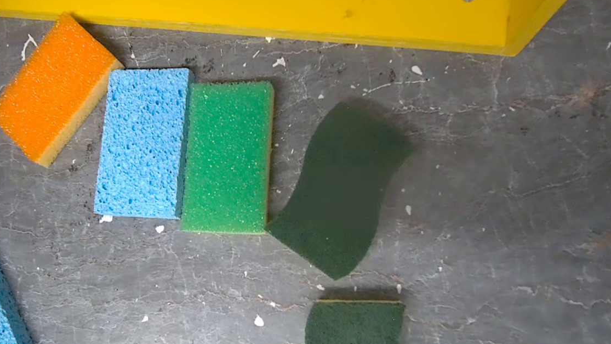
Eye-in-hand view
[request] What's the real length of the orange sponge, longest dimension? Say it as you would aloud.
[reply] One hundred thirteen millimetres.
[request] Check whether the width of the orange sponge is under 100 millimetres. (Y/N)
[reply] Y.
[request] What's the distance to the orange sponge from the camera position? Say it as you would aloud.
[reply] Three hundred thirty-one millimetres.
